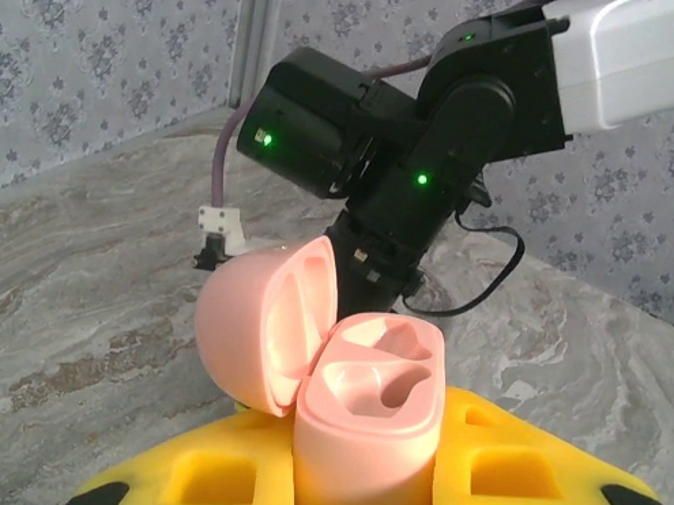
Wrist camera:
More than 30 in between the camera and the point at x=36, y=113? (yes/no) no
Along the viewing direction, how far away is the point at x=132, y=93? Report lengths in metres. 0.65 m or so.
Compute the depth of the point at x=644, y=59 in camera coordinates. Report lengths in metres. 0.22 m.
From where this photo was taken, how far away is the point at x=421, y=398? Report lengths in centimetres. Somewhere near 7 cm.
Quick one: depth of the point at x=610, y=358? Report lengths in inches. The depth is 21 in.
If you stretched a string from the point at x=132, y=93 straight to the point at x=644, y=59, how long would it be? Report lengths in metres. It's about 0.58 m.
